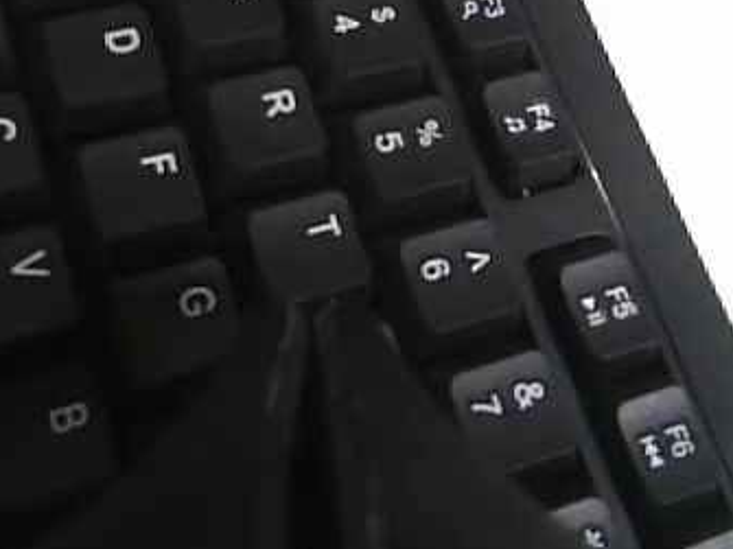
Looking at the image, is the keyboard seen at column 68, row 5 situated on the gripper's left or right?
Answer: Left.
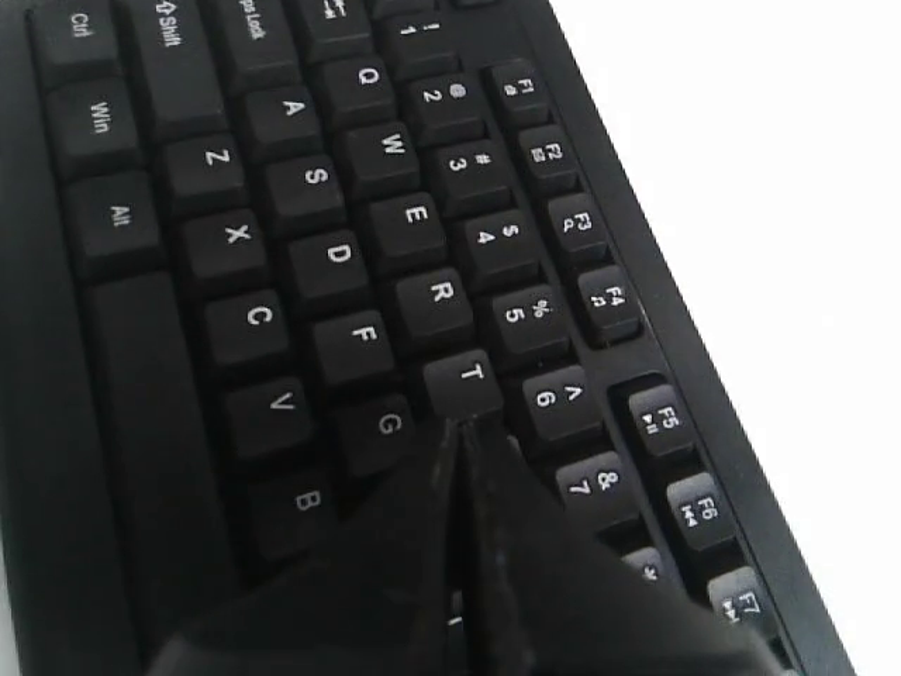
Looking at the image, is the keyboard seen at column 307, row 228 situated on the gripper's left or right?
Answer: Left.
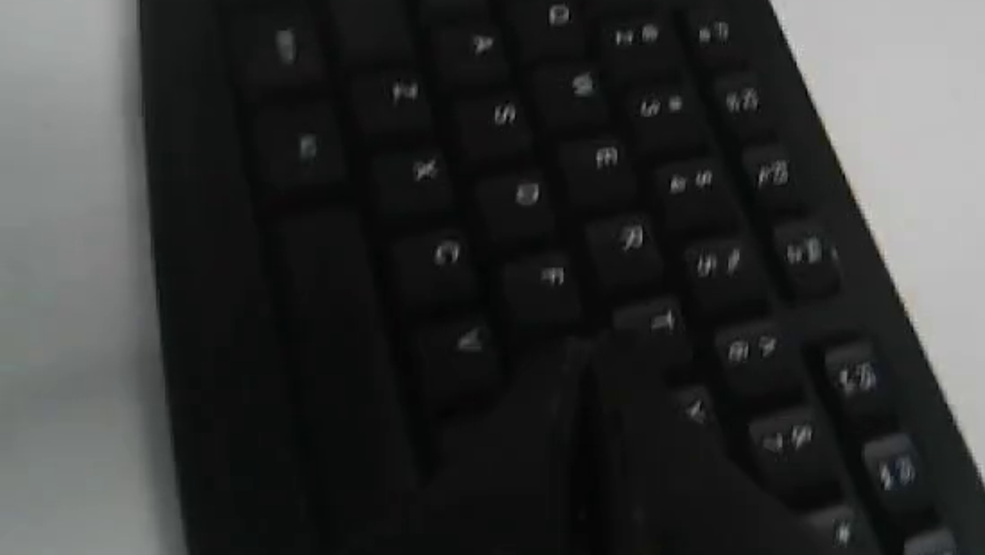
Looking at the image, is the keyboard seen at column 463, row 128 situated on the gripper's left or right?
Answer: Left.
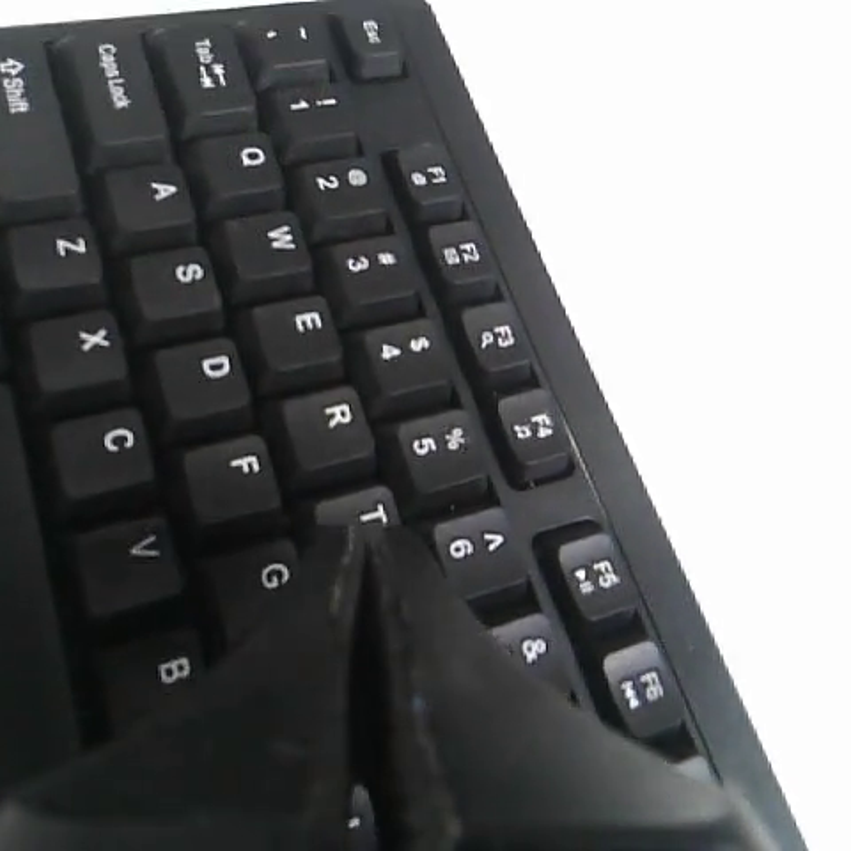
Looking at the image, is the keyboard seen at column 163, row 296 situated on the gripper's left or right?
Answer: Left.
